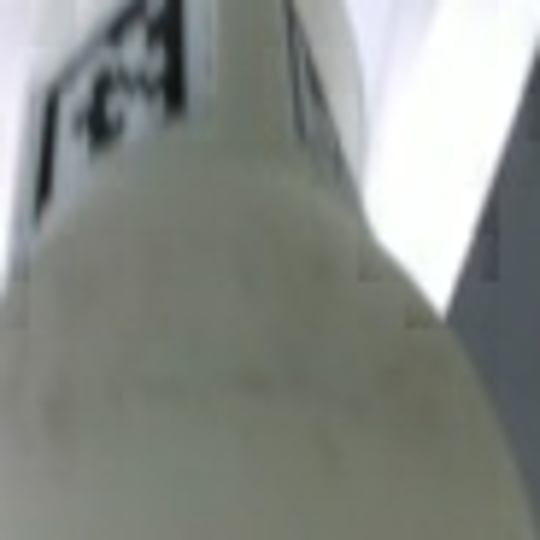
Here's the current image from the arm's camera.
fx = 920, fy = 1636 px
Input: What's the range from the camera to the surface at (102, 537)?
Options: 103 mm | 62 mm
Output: 62 mm
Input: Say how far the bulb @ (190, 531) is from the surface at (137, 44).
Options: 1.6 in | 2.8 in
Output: 1.6 in
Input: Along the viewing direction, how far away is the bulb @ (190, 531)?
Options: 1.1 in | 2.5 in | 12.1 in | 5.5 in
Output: 2.5 in
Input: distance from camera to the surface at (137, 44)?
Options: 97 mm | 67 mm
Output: 97 mm
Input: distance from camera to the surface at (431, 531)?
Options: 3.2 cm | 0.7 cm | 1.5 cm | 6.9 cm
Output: 6.9 cm
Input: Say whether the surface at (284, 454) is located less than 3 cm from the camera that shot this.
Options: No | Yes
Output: No
